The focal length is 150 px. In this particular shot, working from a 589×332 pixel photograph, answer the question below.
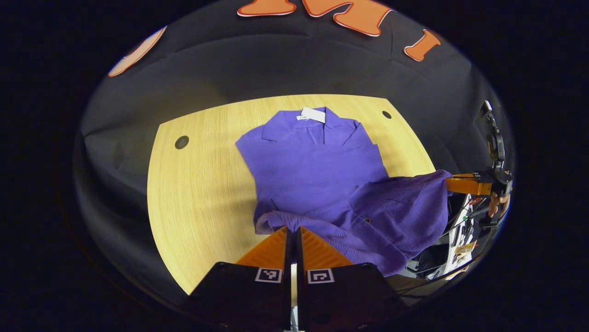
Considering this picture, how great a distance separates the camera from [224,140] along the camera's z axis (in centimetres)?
32.8

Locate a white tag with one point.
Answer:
(314, 115)

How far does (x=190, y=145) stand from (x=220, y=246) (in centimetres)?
28.6

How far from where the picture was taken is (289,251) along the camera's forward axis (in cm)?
9.3

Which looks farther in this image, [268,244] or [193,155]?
[193,155]

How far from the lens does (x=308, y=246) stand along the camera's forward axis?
9.9 cm

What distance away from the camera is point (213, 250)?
0.230 m

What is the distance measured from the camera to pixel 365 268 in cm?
5.9

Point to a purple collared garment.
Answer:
(313, 166)

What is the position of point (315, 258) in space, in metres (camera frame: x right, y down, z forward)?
(0.015, 0.068, 0.082)

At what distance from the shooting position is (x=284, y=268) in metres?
0.071

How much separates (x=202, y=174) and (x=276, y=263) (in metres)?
0.295

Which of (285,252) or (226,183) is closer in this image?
(285,252)

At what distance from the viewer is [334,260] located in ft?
0.259

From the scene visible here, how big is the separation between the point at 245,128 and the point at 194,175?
182mm

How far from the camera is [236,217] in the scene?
26.5 centimetres

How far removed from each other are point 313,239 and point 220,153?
29.9 centimetres

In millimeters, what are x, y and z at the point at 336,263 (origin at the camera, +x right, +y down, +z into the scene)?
(28, 69, 76)

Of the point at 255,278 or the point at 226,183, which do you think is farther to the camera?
the point at 226,183

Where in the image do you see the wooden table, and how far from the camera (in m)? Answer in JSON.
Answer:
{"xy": [198, 184], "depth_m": 0.278}
